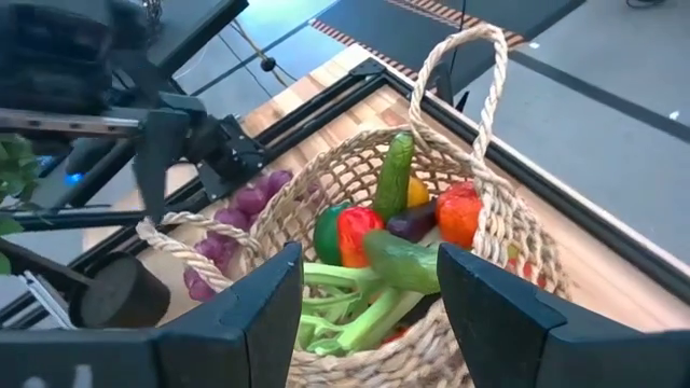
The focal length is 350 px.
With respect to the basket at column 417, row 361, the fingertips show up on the left side of the frame.
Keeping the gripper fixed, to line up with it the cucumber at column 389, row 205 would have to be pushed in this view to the left.
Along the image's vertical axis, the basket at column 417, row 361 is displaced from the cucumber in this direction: down.
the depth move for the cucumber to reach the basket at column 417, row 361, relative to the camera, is closer
